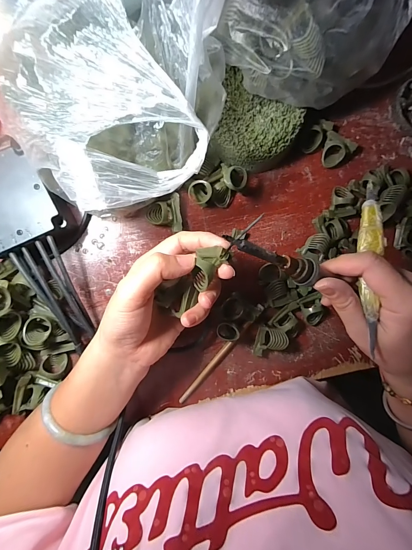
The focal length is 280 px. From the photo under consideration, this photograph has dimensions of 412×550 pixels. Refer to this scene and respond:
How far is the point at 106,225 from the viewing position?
297mm

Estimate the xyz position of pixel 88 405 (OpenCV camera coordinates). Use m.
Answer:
(-0.101, 0.112, 0.238)

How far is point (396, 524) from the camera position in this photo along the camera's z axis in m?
0.168

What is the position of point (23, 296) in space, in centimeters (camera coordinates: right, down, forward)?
(-17.9, 2.1, 27.4)

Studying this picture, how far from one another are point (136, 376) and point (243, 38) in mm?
305

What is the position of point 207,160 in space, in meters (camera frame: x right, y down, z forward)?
(0.002, -0.120, 0.293)

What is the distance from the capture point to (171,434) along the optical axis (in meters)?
0.225

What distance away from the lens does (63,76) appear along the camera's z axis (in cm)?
19.3

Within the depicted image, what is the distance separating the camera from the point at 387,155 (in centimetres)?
33.6

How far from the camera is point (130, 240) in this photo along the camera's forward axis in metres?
0.303

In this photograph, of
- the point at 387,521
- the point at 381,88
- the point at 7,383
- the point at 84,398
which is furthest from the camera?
the point at 381,88

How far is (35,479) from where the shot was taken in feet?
0.804

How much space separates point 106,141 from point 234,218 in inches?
5.85

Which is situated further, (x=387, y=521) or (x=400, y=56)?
(x=400, y=56)

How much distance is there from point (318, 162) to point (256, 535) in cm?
34.6

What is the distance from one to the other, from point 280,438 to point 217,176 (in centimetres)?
25.0

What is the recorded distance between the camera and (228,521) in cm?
18.4

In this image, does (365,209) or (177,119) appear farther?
(365,209)

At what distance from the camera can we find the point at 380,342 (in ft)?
0.737

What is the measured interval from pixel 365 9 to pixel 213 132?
156mm

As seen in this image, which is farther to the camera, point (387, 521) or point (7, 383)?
point (7, 383)

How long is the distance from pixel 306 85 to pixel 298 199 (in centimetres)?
11.2

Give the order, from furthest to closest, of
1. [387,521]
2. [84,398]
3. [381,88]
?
1. [381,88]
2. [84,398]
3. [387,521]
